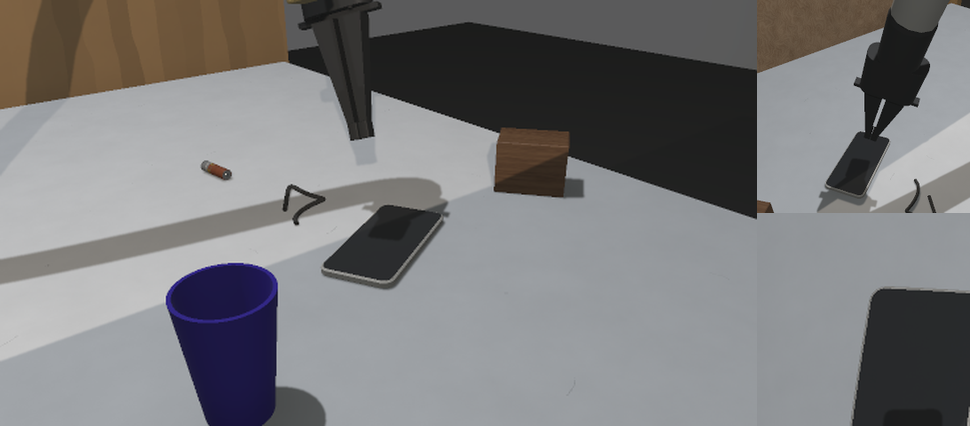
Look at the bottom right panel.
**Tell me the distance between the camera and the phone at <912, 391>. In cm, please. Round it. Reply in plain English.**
The phone at <912, 391> lies at roughly 23 cm from the camera.

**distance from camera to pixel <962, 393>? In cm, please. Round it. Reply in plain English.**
The z-distance from the camera to pixel <962, 393> is 22 cm.

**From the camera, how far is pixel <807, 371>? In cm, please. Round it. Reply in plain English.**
Pixel <807, 371> appears at a camera distance of 27 cm.

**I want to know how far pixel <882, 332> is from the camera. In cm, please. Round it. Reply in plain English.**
The z-distance from the camera to pixel <882, 332> is 25 cm.

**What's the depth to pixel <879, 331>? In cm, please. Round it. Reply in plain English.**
The photo places pixel <879, 331> at a depth of 25 cm.

